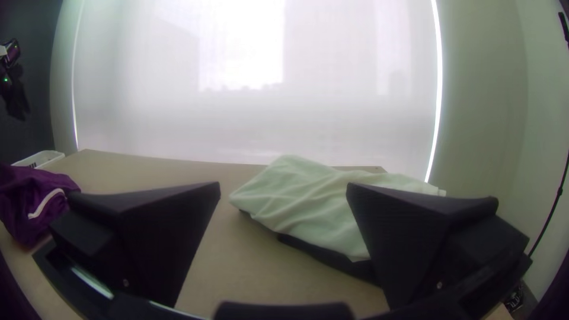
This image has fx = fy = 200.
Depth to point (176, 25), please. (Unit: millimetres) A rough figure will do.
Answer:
599
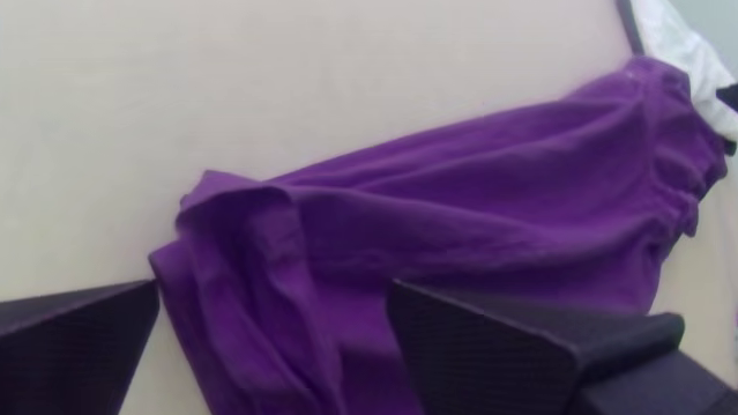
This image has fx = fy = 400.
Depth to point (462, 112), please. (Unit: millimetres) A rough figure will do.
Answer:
257
